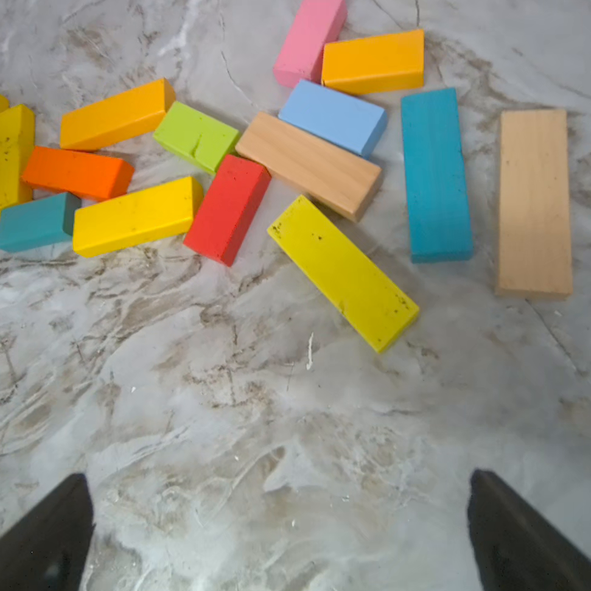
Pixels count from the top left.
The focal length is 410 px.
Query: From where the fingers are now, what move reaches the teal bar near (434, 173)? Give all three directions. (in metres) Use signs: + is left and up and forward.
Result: -0.077, 0.031, 0.148
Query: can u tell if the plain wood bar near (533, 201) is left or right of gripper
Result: right
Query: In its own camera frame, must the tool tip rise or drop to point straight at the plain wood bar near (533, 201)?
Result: up
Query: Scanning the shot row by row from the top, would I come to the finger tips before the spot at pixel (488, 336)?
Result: no
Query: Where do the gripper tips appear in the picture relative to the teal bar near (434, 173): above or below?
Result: below
